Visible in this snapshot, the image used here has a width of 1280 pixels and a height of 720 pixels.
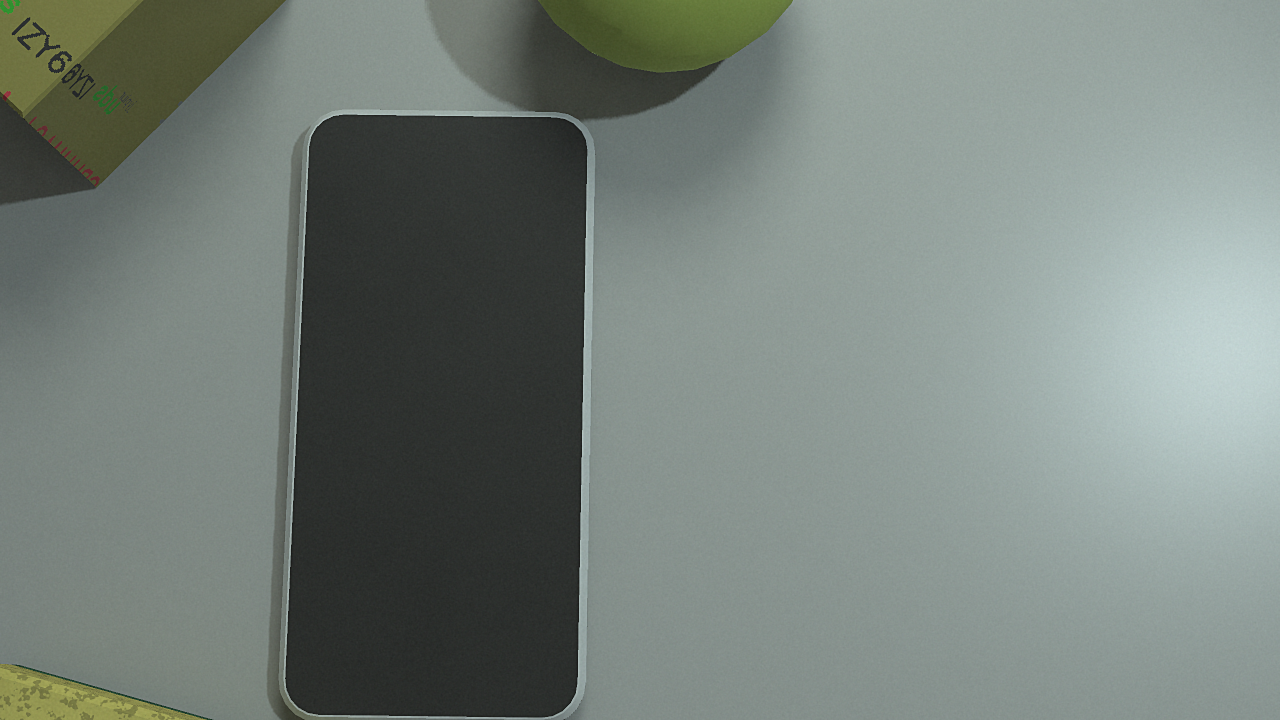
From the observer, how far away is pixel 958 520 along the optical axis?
0.493m

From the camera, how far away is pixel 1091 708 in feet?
1.588

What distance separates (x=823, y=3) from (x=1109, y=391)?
0.130 meters

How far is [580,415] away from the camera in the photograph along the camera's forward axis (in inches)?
19.25

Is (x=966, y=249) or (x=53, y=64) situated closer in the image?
(x=53, y=64)

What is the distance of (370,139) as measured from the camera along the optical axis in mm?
502

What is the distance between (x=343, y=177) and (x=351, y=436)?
69 mm

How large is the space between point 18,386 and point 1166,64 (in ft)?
1.046

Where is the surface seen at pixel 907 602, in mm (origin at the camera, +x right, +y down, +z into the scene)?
(69, 63, 489)

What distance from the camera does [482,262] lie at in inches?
19.53

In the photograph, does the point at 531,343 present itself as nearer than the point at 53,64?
No

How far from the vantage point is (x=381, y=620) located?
0.479 meters

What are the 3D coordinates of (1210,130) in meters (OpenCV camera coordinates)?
(0.154, -0.062, 0.511)

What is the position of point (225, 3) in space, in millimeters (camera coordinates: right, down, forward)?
(-107, -92, 488)

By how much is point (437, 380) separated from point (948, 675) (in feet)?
0.497

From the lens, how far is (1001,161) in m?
0.510

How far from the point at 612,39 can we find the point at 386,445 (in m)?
0.118

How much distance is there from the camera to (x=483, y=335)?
493 millimetres

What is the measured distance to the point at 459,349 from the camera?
49.2 centimetres

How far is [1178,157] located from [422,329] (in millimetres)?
207

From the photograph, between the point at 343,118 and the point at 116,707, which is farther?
the point at 343,118
